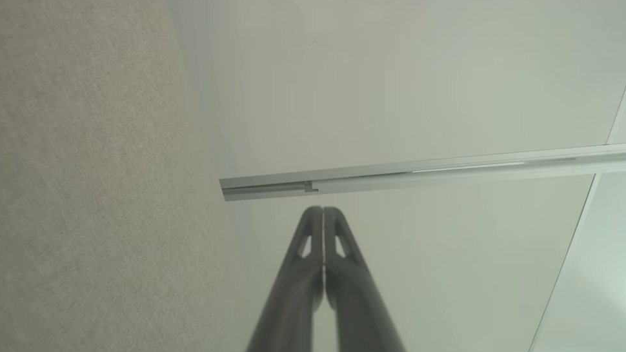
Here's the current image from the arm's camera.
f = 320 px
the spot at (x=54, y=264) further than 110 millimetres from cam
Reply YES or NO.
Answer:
YES
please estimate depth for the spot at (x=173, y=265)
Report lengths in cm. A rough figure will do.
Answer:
approx. 28 centimetres
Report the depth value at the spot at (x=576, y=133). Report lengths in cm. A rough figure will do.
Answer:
approx. 65 centimetres
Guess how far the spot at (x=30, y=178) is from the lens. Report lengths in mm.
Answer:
approx. 158 millimetres
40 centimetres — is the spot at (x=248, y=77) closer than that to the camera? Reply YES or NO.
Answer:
NO
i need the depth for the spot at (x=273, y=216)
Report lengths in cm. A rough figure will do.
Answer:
approx. 81 centimetres
